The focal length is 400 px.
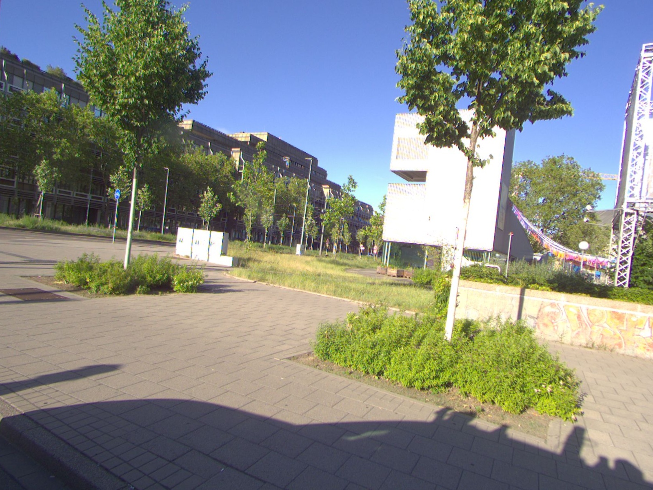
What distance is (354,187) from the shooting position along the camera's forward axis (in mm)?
38237

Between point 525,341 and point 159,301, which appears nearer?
point 525,341

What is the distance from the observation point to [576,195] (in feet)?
218

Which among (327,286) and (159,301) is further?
(327,286)

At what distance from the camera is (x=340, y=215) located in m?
36.5

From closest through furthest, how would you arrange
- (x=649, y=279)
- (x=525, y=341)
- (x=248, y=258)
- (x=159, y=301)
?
(x=525, y=341) → (x=159, y=301) → (x=649, y=279) → (x=248, y=258)

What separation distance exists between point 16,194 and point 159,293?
6448cm

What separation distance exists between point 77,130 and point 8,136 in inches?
305

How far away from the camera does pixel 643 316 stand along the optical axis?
23.1 feet

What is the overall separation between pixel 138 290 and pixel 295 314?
10.1ft

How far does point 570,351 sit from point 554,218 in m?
66.7

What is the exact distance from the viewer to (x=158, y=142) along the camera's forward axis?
30.1 ft

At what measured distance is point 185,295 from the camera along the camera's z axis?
8.46 metres

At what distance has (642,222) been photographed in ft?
45.2

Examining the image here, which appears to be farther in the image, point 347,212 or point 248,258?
point 347,212

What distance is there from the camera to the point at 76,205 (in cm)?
6617

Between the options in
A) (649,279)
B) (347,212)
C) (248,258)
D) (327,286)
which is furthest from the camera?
(347,212)

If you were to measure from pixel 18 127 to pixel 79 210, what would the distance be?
2163cm

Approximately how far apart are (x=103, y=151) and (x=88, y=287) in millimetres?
61176

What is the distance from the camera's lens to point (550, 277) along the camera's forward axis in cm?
1434

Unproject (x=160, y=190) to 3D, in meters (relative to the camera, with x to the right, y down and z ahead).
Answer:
(-26.05, -8.23, 65.00)

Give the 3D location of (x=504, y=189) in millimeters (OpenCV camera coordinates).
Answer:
(14486, -4310, 32216)

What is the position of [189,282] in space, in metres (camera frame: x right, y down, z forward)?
(-2.89, 0.78, 8.67)
